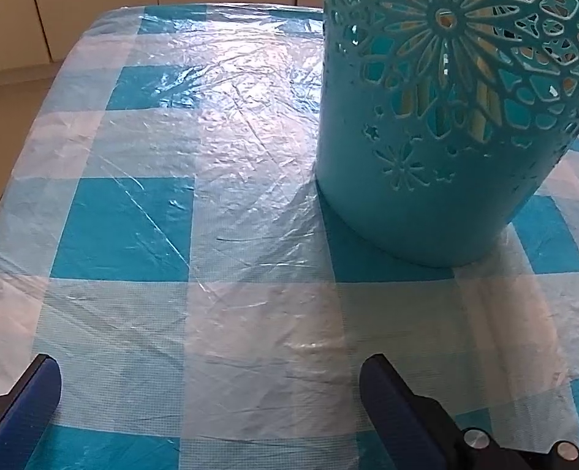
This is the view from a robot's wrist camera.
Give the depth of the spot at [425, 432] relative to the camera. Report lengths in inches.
Roughly 3.0 in.

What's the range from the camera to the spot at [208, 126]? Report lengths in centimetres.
19.1 cm, roughly.

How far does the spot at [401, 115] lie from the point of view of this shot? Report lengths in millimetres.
About 110 mm.

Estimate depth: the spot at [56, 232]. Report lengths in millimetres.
Around 137 mm.

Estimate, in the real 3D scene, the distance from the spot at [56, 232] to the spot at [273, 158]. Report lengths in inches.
It's about 4.2 in.

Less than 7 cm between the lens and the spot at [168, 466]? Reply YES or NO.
NO

